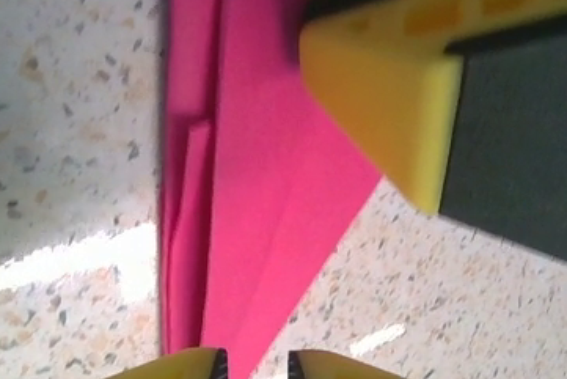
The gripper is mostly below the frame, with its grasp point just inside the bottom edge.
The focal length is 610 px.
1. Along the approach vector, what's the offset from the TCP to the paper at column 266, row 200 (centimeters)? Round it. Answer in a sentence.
The along-axis distance from the fingertips to the paper at column 266, row 200 works out to 5 cm.
